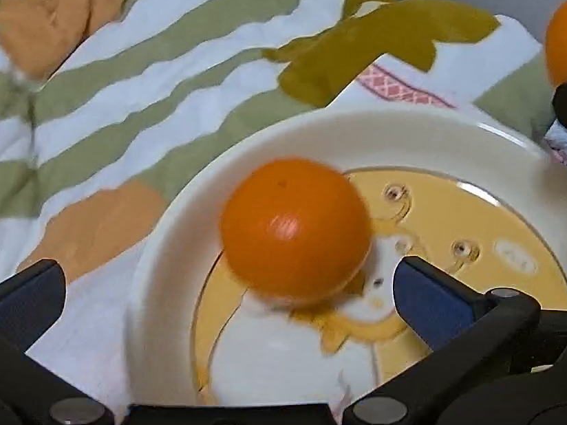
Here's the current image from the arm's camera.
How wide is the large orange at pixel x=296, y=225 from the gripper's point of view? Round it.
5 centimeters.
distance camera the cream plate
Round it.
22 centimeters.
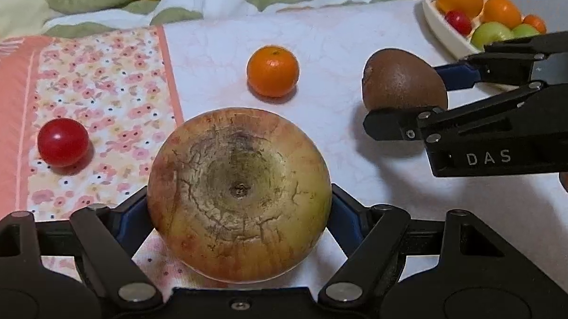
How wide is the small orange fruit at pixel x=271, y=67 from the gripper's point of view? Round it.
4 centimeters.
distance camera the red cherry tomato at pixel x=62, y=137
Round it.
19 centimeters.
